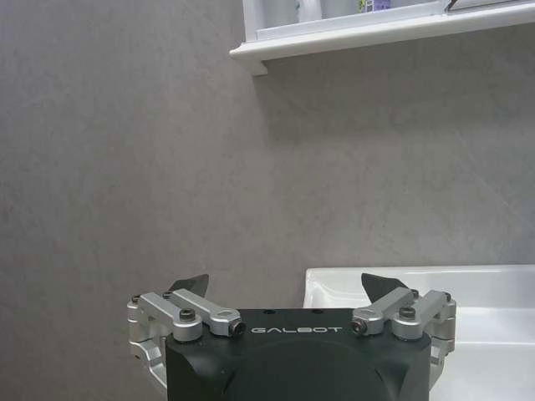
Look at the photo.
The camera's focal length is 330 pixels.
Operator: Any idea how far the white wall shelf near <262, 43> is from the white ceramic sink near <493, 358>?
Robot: about 562 mm
